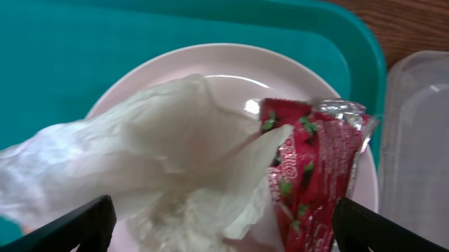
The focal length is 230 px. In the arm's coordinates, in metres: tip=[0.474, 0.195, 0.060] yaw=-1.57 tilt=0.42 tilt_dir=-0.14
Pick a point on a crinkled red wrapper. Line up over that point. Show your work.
Crinkled red wrapper: pixel (311, 166)
Where the gripper would land: (217, 179)
Offset right in the image ≈ 0.051 m
Offset up in the image ≈ 0.012 m
Image right, in the arm's axes = (cos(yaw), sin(yaw)) = (cos(-1.57), sin(-1.57)) = (0.001, -1.000)
Image up, in the arm's axes = (-sin(yaw), cos(yaw)) = (1.000, 0.001)
Move = offset right * image right + offset up * image up = 0.051 * (0.001, -1.000) + 0.012 * (1.000, 0.001) = (0.012, -0.051) m
Goal = tip + move = (0.474, 0.195) + (0.012, -0.051) = (0.486, 0.144) m
Length of the move = sqrt(0.012^2 + (-0.051)^2) = 0.052 m
Already lined up (within 0.02 m)? 0.052 >= 0.02, so no
